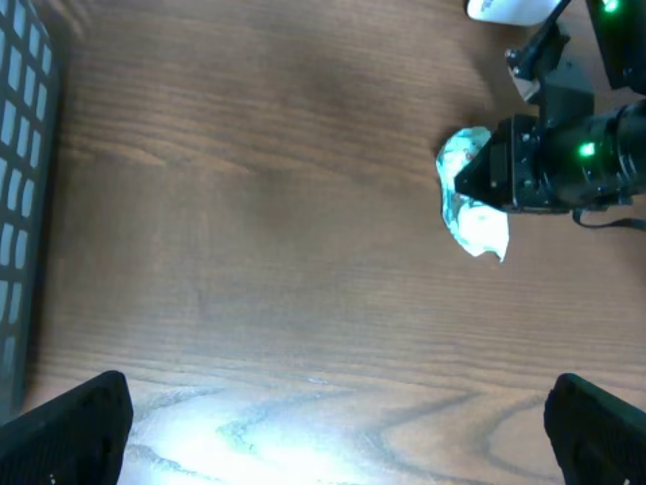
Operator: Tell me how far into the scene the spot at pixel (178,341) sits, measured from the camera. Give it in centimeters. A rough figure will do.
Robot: 36 centimetres
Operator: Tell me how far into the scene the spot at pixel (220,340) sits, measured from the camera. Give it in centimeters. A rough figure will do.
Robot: 36 centimetres
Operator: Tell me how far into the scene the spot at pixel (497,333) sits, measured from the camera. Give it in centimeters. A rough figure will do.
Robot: 39 centimetres
